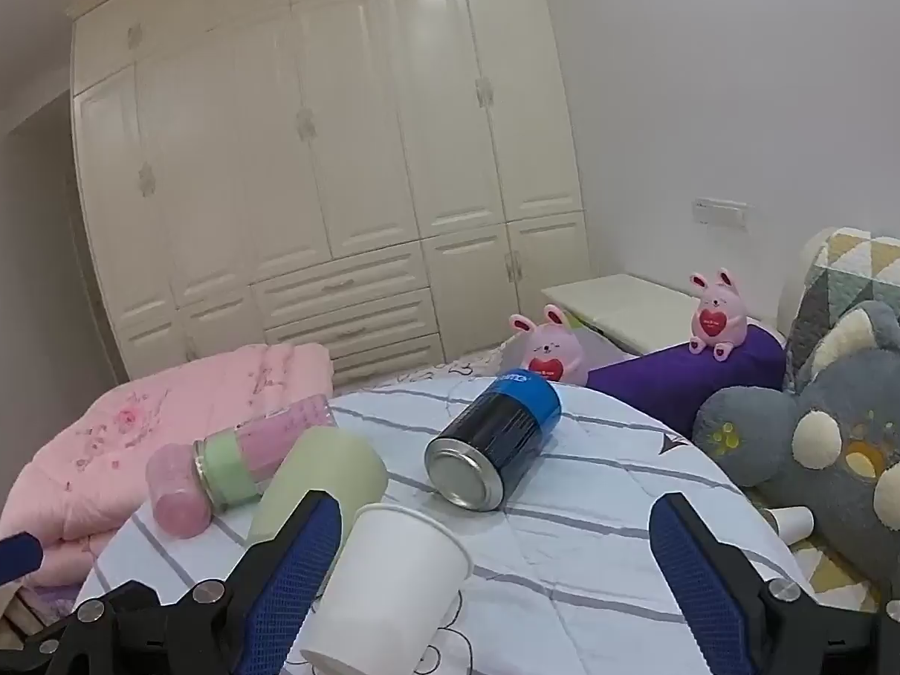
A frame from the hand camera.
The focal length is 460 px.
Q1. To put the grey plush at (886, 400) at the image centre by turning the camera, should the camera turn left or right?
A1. Right

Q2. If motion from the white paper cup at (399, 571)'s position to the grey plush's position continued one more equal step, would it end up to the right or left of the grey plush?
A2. Right

